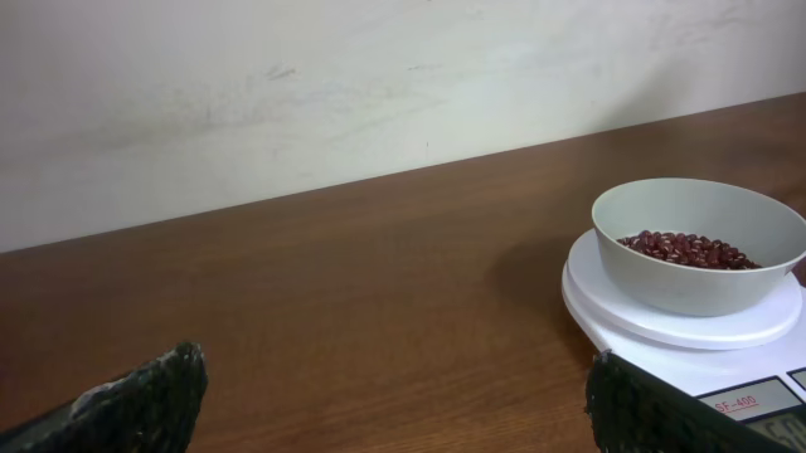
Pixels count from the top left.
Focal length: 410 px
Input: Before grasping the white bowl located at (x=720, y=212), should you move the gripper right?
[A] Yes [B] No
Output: [A] Yes
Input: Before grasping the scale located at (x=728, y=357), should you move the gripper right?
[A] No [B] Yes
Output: [B] Yes
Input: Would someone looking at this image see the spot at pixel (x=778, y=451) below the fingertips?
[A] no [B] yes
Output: [B] yes
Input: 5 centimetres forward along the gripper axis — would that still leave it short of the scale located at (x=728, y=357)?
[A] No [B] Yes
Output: [B] Yes
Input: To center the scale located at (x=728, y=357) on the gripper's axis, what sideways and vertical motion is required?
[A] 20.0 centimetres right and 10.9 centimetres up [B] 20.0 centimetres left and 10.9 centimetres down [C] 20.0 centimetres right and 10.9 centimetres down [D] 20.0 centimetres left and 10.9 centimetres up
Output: [C] 20.0 centimetres right and 10.9 centimetres down
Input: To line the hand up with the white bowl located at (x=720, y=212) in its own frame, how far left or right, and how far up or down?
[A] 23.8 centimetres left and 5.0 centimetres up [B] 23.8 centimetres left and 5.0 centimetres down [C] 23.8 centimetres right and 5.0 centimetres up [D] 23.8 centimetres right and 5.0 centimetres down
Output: [D] 23.8 centimetres right and 5.0 centimetres down
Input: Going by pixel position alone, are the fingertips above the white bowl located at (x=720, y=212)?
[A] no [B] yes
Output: [A] no
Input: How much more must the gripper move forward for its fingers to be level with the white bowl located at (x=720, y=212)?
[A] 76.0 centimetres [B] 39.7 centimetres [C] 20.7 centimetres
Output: [C] 20.7 centimetres
